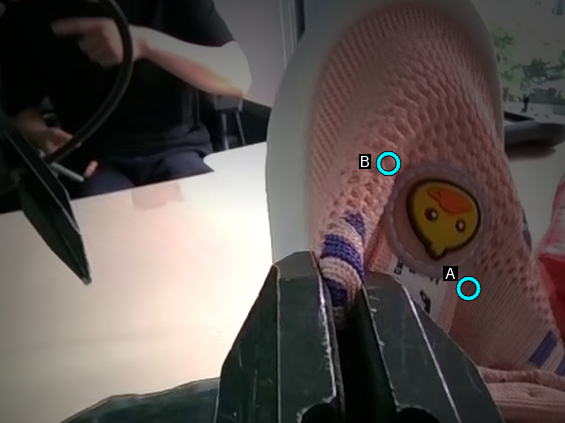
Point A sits 126 millimetres from the camera.
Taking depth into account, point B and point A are 37 millimetres apart.
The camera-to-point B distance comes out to 116 millimetres.
